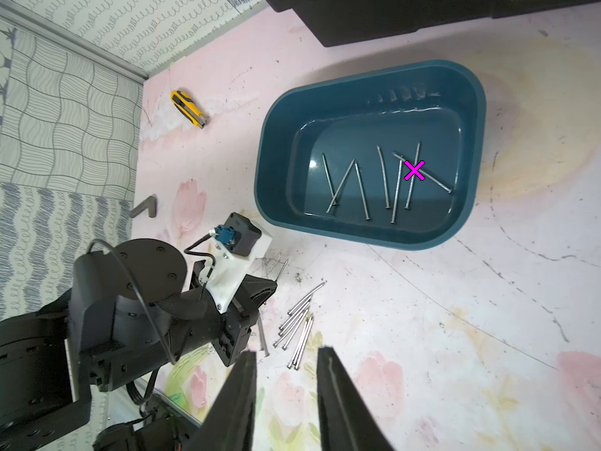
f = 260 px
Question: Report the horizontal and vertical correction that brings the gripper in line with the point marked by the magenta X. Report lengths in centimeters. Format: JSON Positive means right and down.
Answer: {"right_cm": 14.5, "down_cm": 0.0}

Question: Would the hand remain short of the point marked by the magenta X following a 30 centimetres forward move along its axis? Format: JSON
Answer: {"estimate": false}

